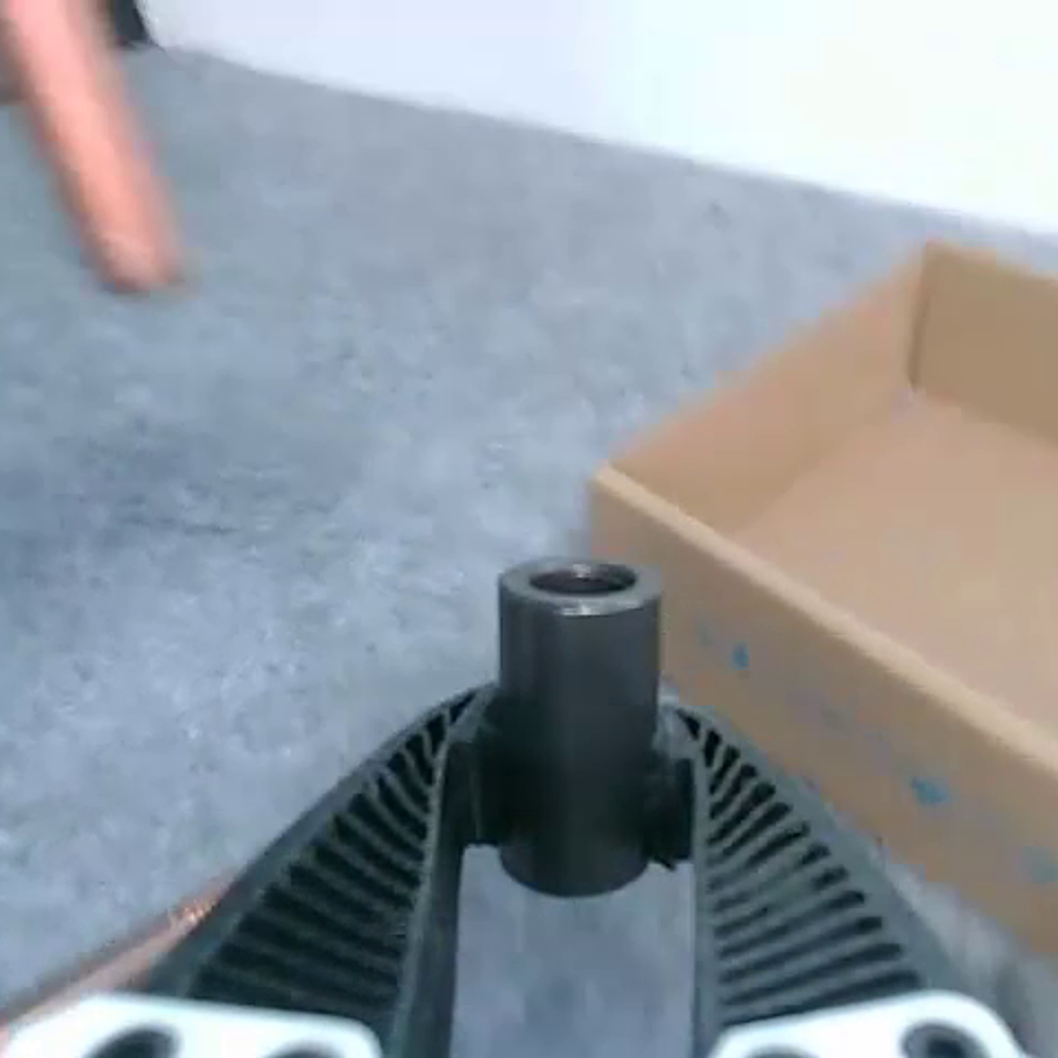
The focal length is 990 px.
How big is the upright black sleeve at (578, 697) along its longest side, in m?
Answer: 0.04 meters
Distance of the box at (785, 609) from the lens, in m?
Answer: 0.19 meters
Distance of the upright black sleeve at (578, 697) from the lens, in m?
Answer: 0.11 meters
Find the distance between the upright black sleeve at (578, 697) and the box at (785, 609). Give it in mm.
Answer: 93 millimeters
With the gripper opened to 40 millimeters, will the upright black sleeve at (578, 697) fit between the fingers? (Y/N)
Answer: Y
